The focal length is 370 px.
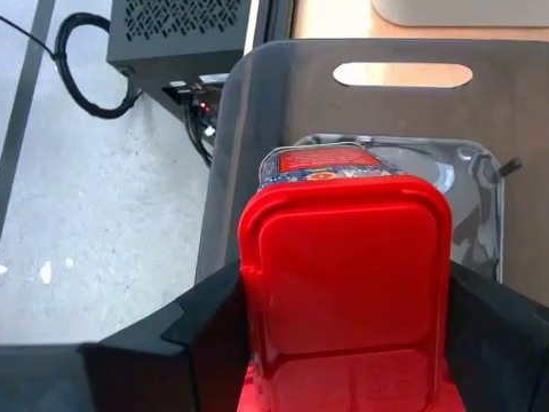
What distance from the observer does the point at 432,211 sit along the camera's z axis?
0.249 ft

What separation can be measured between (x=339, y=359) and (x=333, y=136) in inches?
3.75

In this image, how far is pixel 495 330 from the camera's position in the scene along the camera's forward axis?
0.07 metres

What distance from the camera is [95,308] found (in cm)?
116.5

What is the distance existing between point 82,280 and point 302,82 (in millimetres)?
1232

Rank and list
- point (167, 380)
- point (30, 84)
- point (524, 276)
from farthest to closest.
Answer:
point (30, 84) > point (524, 276) > point (167, 380)

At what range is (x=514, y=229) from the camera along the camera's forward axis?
17.6 cm

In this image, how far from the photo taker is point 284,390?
0.09m

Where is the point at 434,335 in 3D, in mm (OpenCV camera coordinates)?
(38, 31, 84)

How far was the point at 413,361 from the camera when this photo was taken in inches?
3.37

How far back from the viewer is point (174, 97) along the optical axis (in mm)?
732

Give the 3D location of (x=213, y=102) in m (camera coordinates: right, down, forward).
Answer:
(-0.119, -0.206, 0.753)

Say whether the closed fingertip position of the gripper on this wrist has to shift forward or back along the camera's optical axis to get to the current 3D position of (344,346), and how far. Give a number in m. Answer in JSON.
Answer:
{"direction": "back", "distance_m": 0.023}

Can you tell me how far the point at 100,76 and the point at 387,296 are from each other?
139.2 cm

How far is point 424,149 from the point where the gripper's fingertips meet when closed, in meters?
0.08

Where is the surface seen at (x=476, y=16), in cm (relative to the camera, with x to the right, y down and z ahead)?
(11.6, -10.9, 20.2)

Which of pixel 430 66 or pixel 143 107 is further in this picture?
pixel 143 107

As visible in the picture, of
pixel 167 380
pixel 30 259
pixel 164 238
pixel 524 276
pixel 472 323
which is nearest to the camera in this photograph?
pixel 167 380

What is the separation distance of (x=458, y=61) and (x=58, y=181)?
137.4cm

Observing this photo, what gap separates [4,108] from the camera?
1390 millimetres

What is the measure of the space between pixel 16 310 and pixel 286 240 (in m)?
1.44

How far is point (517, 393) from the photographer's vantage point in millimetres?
62

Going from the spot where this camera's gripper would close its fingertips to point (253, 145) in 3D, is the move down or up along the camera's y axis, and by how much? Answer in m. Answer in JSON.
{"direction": "up", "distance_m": 0.044}

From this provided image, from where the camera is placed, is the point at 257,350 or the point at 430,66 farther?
the point at 430,66

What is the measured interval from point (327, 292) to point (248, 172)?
3.00 inches

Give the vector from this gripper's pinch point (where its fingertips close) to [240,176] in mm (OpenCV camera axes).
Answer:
(-34, -31, 38)

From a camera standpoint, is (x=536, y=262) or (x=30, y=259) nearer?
(x=536, y=262)
